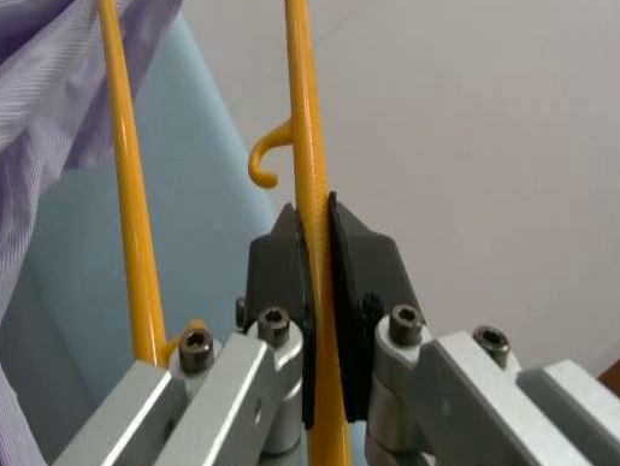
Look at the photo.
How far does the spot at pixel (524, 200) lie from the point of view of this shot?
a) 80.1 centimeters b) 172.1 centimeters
a)

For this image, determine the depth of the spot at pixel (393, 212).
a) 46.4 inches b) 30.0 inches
b)

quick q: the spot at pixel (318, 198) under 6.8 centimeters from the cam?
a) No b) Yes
a)

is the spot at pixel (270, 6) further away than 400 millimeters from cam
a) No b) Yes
b)

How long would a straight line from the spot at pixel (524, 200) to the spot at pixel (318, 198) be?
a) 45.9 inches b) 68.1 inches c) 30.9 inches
c)

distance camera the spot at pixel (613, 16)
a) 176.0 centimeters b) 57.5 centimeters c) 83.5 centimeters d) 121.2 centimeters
c)

